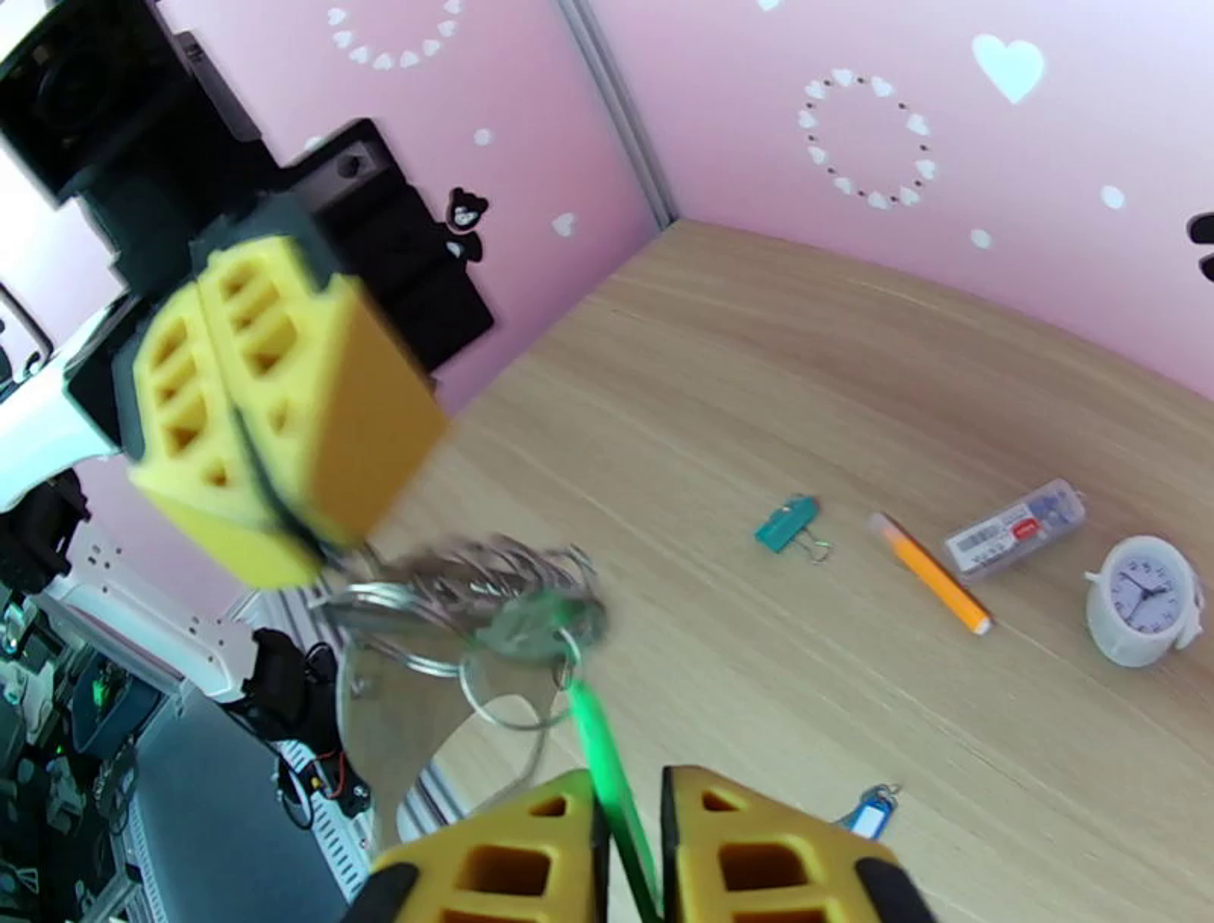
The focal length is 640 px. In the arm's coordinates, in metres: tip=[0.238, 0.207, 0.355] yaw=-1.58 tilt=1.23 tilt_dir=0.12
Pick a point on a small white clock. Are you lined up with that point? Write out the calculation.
Small white clock: pixel (1144, 597)
Going straight down, the gripper lands at: (816, 889)
Offset right in the picture ~ 0.273 m
Offset up in the picture ~ 0.129 m
Picture right, in the arm's axes = (cos(yaw), sin(yaw)) = (cos(-1.58), sin(-1.58)) = (-0.009, -1.000)
Picture up, in the arm's axes = (-sin(yaw), cos(yaw)) = (1.000, -0.009)
Move = offset right * picture right + offset up * picture up = 0.273 * (-0.009, -1.000) + 0.129 * (1.000, -0.009) = (0.127, -0.274) m
Target = tip + move = (0.238, 0.207) + (0.127, -0.274) = (0.365, -0.067) m
Length of the move = sqrt(0.127**2 + (-0.274)**2) = 0.302 m
Lined up (within 0.02 m)? 0.302 >= 0.02, so no
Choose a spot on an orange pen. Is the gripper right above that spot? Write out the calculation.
Orange pen: pixel (908, 550)
Going straight down, the gripper lands at: (816, 889)
Offset right in the picture ~ 0.105 m
Offset up in the picture ~ 0.236 m
Picture right, in the arm's axes = (cos(yaw), sin(yaw)) = (cos(-1.58), sin(-1.58)) = (-0.009, -1.000)
Picture up, in the arm's axes = (-sin(yaw), cos(yaw)) = (1.000, -0.009)
Move = offset right * picture right + offset up * picture up = 0.105 * (-0.009, -1.000) + 0.236 * (1.000, -0.009) = (0.235, -0.107) m
Target = tip + move = (0.238, 0.207) + (0.235, -0.107) = (0.473, 0.100) m
Length of the move = sqrt(0.235**2 + (-0.107)**2) = 0.258 m
Lined up (within 0.02 m)? 0.258 >= 0.02, so no
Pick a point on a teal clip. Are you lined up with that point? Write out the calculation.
Teal clip: pixel (789, 521)
Going straight down, the gripper lands at: (816, 889)
Offset right in the picture ~ 0.018 m (measured in the arm's xy plane; from this camera angle, the point appears left of the landing spot)
Offset up in the picture ~ 0.289 m
Picture right, in the arm's axes = (cos(yaw), sin(yaw)) = (cos(-1.58), sin(-1.58)) = (-0.009, -1.000)
Picture up, in the arm's axes = (-sin(yaw), cos(yaw)) = (1.000, -0.009)
Move = offset right * picture right + offset up * picture up = 0.018 * (-0.009, -1.000) + 0.289 * (1.000, -0.009) = (0.289, -0.021) m
Target = tip + move = (0.238, 0.207) + (0.289, -0.021) = (0.527, 0.186) m
Length of the move = sqrt(0.289**2 + (-0.021)**2) = 0.290 m
Lined up (within 0.02 m)? 0.290 >= 0.02, so no
